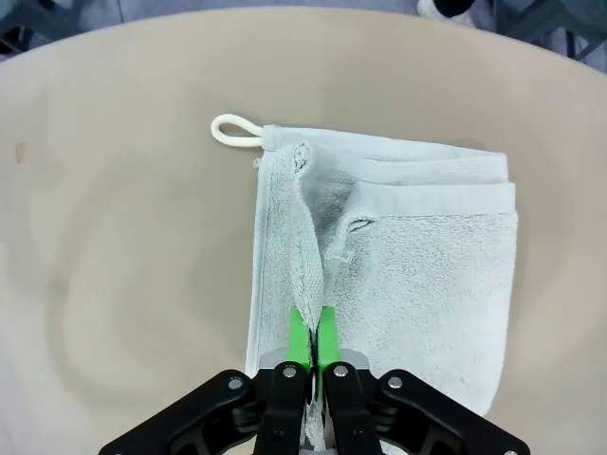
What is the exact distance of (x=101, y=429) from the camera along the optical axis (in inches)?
10.43

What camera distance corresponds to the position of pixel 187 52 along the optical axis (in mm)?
211

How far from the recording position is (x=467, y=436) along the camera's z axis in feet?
0.237

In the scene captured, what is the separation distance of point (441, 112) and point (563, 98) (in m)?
0.114

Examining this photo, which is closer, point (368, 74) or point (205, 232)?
point (368, 74)

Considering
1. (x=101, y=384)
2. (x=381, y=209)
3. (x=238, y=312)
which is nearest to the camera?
(x=381, y=209)

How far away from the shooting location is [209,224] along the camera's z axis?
8.92 inches

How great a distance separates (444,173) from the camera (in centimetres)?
19.0

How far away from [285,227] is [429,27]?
17.4 cm

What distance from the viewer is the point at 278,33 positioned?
0.207 meters

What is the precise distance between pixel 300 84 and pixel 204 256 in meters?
0.133

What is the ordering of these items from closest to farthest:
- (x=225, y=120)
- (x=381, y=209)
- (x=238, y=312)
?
(x=381, y=209) → (x=225, y=120) → (x=238, y=312)

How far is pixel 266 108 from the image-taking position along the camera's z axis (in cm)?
21.4

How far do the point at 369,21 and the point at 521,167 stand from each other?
0.148 metres

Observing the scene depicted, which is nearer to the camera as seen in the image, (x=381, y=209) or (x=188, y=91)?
(x=381, y=209)

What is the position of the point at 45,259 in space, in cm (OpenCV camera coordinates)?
(-22.9, 2.1, 24.1)

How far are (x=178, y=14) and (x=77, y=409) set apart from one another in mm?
375

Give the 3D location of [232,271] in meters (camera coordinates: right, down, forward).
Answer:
(-0.049, 0.025, 0.230)

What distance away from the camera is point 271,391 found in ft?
0.310

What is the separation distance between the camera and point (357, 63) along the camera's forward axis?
0.207 m

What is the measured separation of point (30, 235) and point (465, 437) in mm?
338

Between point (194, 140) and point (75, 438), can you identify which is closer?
point (194, 140)

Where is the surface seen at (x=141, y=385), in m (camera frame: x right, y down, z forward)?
(-0.139, 0.128, 0.250)
